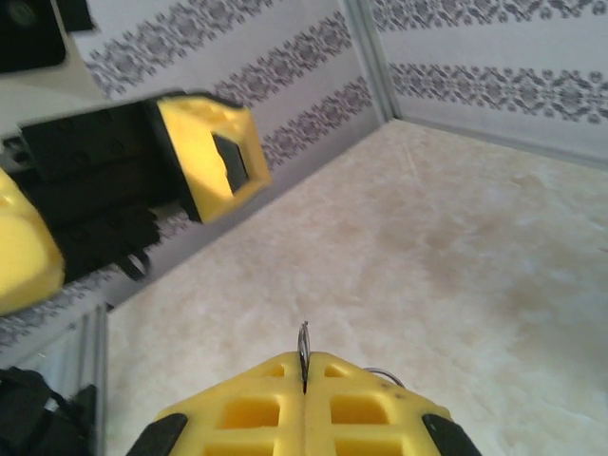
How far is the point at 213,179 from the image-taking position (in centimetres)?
15.1

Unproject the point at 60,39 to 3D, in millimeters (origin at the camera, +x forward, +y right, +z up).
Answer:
(153, -101, 80)

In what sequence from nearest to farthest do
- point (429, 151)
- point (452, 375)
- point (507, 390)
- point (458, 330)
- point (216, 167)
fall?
point (216, 167) → point (507, 390) → point (452, 375) → point (458, 330) → point (429, 151)

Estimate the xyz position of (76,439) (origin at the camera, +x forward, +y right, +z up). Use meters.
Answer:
(0.466, -0.287, -0.262)

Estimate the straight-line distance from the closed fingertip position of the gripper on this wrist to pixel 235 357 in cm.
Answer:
42.7

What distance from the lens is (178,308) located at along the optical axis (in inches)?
24.65

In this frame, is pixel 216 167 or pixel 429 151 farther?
pixel 429 151

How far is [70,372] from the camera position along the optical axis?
61.5 centimetres

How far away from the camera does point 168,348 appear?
559mm

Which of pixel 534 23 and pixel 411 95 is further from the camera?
pixel 411 95

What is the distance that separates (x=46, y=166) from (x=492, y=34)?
584 millimetres

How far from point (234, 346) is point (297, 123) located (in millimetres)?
473

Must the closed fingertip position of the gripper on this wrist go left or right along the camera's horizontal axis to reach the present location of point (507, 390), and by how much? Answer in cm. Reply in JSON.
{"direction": "right", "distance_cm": 17.8}

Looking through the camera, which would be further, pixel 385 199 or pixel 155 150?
pixel 385 199

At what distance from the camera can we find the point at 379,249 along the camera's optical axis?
1.725ft

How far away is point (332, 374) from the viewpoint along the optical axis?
0.081 metres

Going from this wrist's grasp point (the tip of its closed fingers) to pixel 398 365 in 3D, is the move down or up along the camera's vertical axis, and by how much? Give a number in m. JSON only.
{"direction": "down", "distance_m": 0.103}

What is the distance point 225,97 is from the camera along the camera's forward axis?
694 millimetres

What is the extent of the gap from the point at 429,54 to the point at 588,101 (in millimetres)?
274

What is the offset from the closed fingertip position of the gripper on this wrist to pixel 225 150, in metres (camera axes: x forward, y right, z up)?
(0.041, -0.029, 0.065)

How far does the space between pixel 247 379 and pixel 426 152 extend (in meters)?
0.644

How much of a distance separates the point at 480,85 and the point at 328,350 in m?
0.479

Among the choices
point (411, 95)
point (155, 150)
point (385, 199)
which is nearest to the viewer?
point (155, 150)

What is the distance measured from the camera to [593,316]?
0.339 m

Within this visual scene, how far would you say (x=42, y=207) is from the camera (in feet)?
0.502

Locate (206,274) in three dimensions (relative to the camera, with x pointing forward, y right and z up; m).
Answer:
(0.665, -0.174, -0.075)

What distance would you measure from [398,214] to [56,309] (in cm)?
65.6
